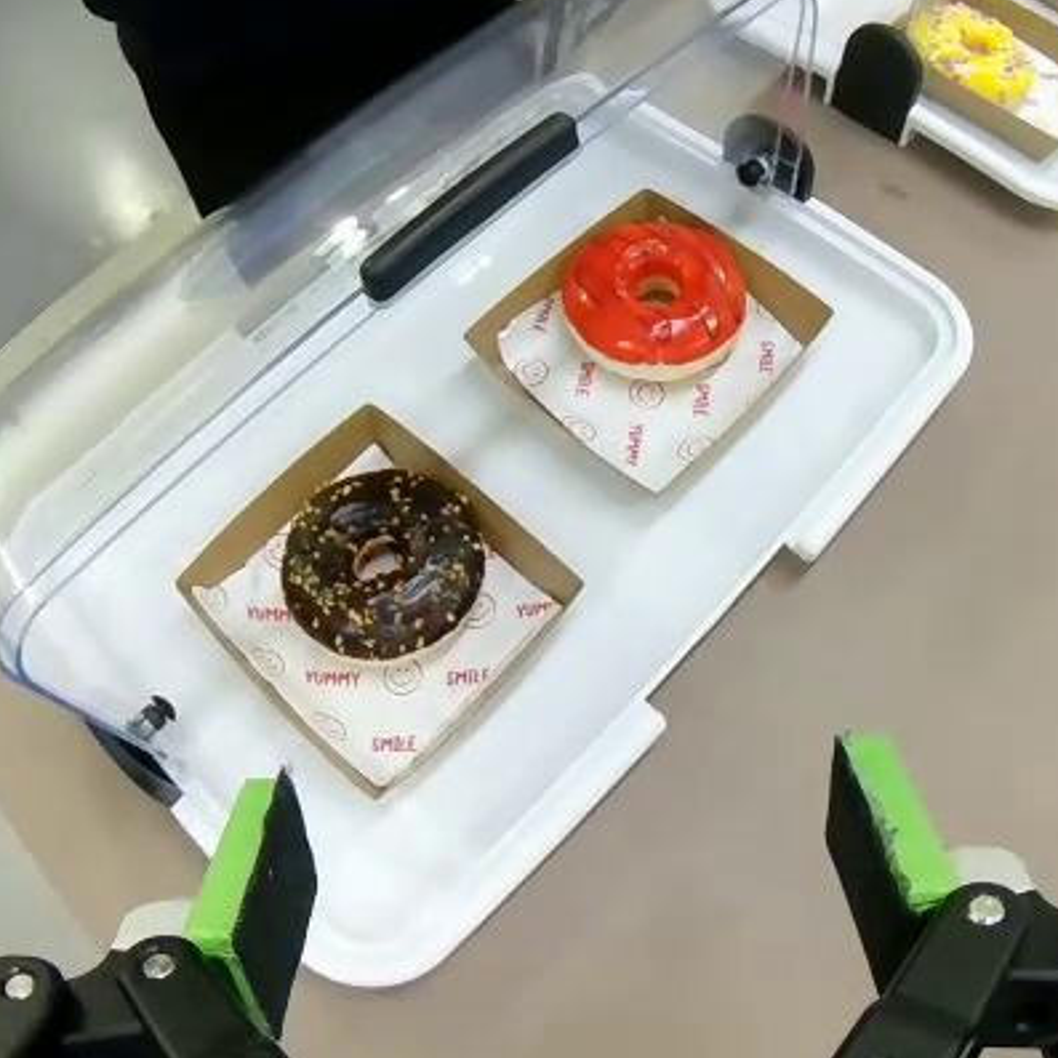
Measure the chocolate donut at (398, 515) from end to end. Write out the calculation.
Real size ~ 9.1 cm
Edges: (283, 564), (483, 564)
Size in pixels = 483 - 283 = 200 px
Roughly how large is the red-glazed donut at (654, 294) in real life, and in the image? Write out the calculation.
Real size ~ 9.4 cm
Edges: (563, 301), (747, 301)
Size in pixels = 747 - 563 = 184 px
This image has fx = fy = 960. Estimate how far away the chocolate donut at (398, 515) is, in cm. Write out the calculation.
Distance = focal length * real size / size in pixels = 960 * 9.1 / 200 = 43.7 cm
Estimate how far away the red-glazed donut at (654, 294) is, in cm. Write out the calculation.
Distance = focal length * real size / size in pixels = 960 * 9.4 / 184 = 49.0 cm
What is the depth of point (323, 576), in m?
0.42
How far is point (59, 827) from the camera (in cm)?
41.3
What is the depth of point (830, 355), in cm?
49.5
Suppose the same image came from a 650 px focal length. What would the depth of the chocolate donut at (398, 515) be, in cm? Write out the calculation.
Distance = focal length * real size / size in pixels = 650 * 9.1 / 200 = 29.6 cm
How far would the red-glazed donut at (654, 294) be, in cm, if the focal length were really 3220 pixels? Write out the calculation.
Distance = focal length * real size / size in pixels = 3220 * 9.4 / 184 = 164.5 cm
